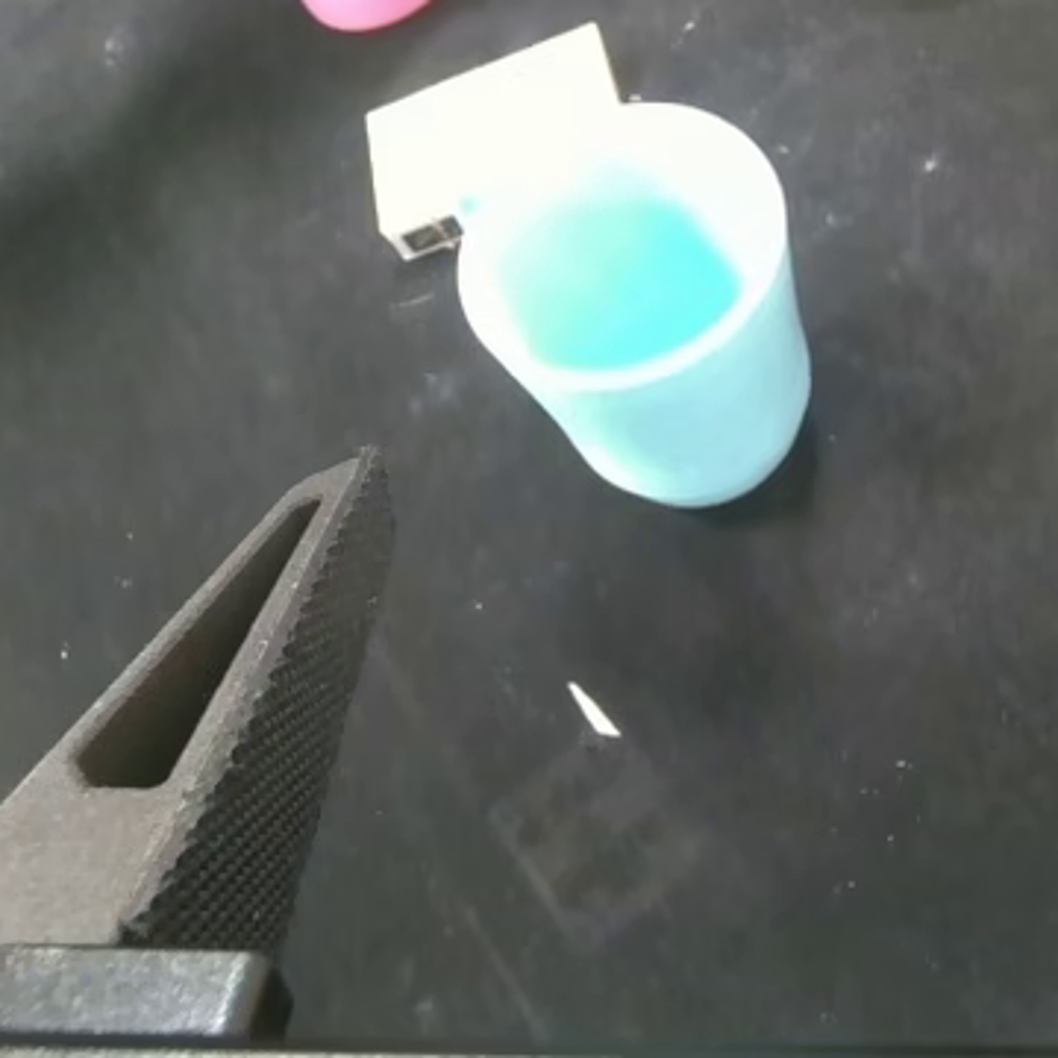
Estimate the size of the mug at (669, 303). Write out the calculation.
True size ≈ 10.1 cm
Opposite edges: (553, 167), (792, 446)
Size in the image = sqrt((792 - 553)^2 + (446 - 167)^2) = 367 px
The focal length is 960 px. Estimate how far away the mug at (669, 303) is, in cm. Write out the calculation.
Distance = focal length * true size / size in the image = 960 * 10.1 / 367 = 26.4 cm
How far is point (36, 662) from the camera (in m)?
0.342
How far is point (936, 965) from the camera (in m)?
0.237
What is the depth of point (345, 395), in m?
0.347
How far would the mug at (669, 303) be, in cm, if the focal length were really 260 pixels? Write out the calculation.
Distance = focal length * true size / size in the image = 260 * 10.1 / 367 = 7.2 cm
